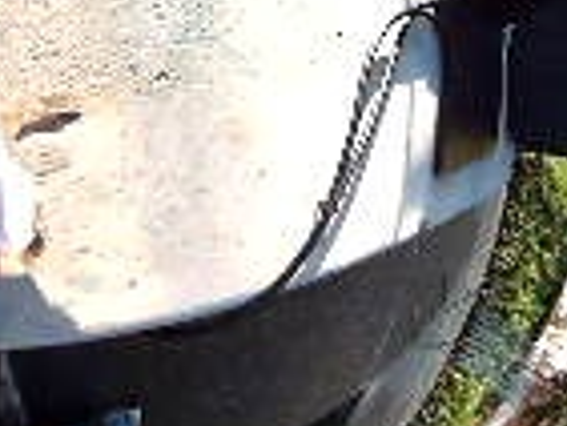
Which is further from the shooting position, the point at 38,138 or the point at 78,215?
the point at 78,215

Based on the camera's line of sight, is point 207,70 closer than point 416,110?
Yes

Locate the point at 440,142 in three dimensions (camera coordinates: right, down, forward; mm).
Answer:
(186, -72, 344)

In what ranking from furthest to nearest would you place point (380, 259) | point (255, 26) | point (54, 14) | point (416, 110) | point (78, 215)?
point (380, 259)
point (416, 110)
point (255, 26)
point (78, 215)
point (54, 14)

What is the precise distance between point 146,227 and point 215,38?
0.344 feet

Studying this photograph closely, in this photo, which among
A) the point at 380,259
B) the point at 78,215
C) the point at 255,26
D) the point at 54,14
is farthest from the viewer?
the point at 380,259

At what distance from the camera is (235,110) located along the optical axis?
0.515 feet

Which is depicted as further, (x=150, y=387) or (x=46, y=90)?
(x=150, y=387)

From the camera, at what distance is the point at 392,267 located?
5.184 feet

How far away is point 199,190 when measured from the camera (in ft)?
0.519

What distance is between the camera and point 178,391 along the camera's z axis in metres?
0.927

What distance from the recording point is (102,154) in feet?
0.383

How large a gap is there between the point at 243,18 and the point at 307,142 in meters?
0.090

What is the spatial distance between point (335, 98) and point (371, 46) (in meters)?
0.063

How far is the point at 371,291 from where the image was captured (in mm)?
1508

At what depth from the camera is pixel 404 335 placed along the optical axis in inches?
84.11

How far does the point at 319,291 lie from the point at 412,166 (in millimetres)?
941

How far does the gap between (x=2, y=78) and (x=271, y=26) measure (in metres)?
0.144

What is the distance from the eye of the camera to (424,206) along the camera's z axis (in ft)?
1.273

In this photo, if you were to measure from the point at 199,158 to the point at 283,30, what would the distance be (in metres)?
0.093

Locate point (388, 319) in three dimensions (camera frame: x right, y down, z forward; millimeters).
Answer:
(626, 617, 1790)

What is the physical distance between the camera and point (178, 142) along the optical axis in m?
0.141

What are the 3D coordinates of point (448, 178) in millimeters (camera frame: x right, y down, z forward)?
(238, -39, 428)
